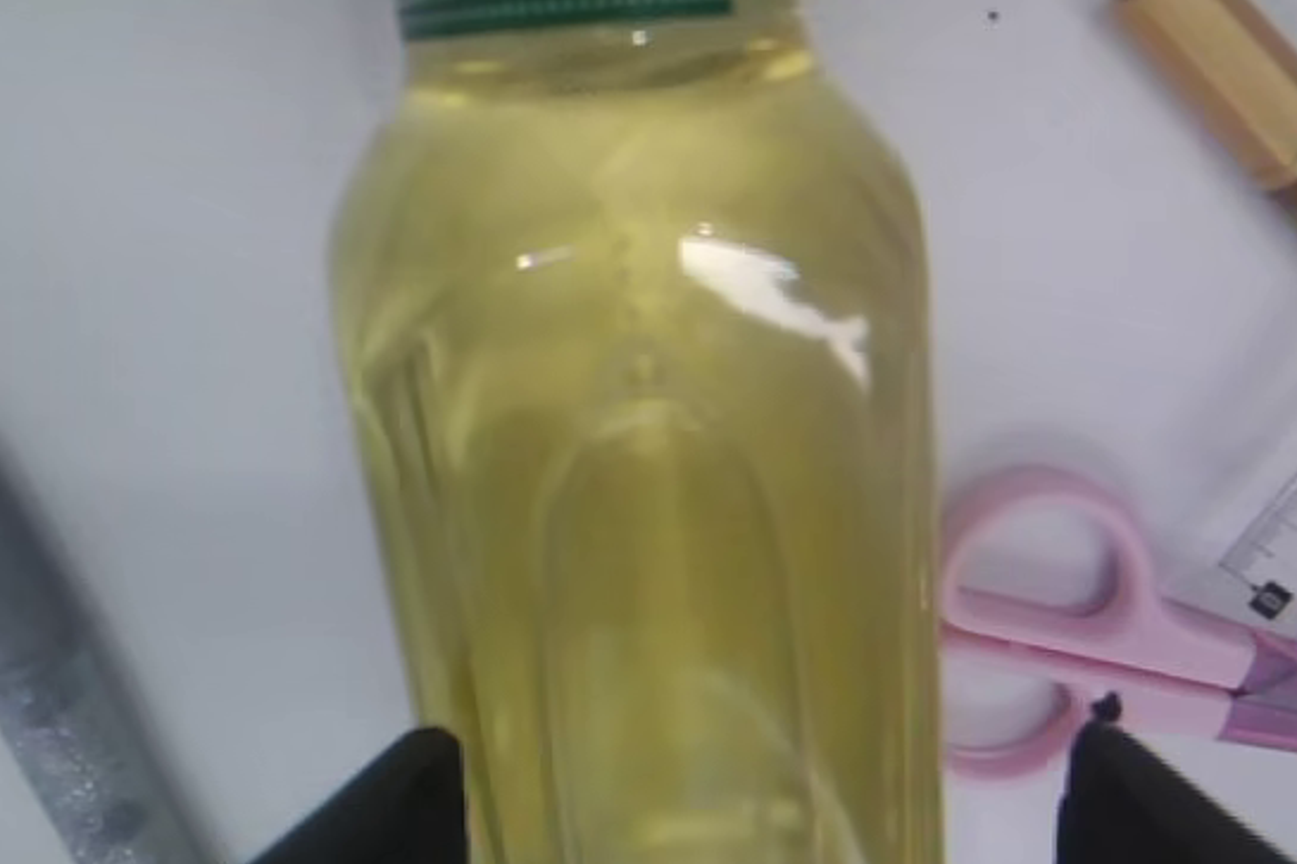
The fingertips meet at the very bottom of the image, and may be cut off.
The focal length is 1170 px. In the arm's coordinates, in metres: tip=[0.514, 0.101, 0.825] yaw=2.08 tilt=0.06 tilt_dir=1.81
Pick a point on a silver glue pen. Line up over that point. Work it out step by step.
Silver glue pen: at (58, 698)
Where the gripper would land: (741, 593)
Gap right in the image ≈ -0.094 m
Gap up in the image ≈ -0.009 m
Image right, in the arm's axes = (cos(yaw), sin(yaw)) = (cos(2.08), sin(2.08)) = (-0.487, 0.873)
Image up, in the arm's axes = (-sin(yaw), cos(yaw)) = (-0.873, -0.487)
Move = gap right × image right + gap up × image up = -0.094 × (-0.487, 0.873) + (-0.009) × (-0.873, -0.487) = (0.054, -0.078) m
New position = tip + move = (0.514, 0.101) + (0.054, -0.078) = (0.568, 0.023) m
Distance to move = √(0.054² + (-0.078)²) = 0.095 m
Already lined up (within 0.02 m)? 0.095 ≥ 0.02, so no
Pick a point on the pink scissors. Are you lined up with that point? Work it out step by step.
Pink scissors: at (1195, 674)
Where the gripper would land: (741, 593)
Gap right in the image ≈ 0.069 m
Gap up in the image ≈ -0.013 m
Image right, in the arm's axes = (cos(yaw), sin(yaw)) = (cos(2.08), sin(2.08)) = (-0.487, 0.873)
Image up, in the arm's axes = (-sin(yaw), cos(yaw)) = (-0.873, -0.487)
Move = gap right × image right + gap up × image up = 0.069 × (-0.487, 0.873) + (-0.013) × (-0.873, -0.487) = (-0.022, 0.067) m
New position = tip + move = (0.514, 0.101) + (-0.022, 0.067) = (0.492, 0.168) m
Distance to move = √((-0.022)² + 0.067²) = 0.071 m
Lined up (within 0.02 m)? 0.071 ≥ 0.02, so no
